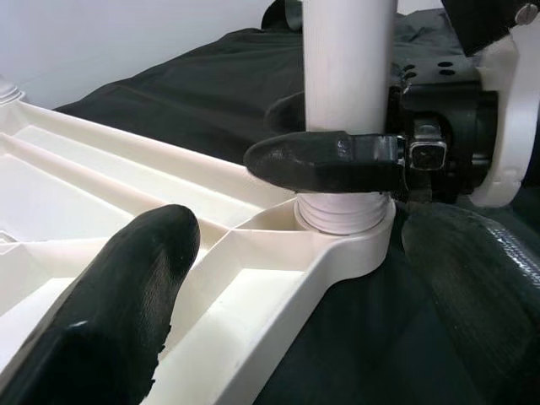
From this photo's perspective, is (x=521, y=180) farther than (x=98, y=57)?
No

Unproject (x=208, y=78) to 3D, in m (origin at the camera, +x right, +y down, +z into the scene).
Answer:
(-0.086, -0.161, 0.450)

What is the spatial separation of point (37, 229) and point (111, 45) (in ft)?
1.116

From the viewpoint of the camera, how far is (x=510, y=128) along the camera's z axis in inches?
4.82

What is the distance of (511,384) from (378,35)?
0.406 ft

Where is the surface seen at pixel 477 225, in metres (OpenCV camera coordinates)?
(0.044, 0.005, 0.074)

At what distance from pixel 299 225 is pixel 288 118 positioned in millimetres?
62

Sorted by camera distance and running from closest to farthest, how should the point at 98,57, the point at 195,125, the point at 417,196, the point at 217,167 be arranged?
the point at 417,196
the point at 217,167
the point at 195,125
the point at 98,57

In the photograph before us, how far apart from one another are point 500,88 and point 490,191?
0.128ft

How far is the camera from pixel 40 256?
19.7cm

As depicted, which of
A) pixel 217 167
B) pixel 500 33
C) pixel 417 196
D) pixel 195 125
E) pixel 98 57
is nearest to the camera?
pixel 500 33

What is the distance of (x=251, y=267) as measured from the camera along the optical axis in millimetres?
194

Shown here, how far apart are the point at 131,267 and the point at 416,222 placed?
7.1cm

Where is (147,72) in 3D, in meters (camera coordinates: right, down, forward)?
(-0.186, -0.190, 0.503)

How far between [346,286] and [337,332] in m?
0.029

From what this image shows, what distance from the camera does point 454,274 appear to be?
7.7 centimetres

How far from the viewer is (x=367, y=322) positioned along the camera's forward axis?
180 mm

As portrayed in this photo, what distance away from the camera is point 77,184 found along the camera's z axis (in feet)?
0.906

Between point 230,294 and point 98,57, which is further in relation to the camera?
point 98,57

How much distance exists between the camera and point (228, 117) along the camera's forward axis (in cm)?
36.1

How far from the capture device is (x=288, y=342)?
171mm

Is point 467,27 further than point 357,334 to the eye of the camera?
No

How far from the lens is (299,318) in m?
0.175
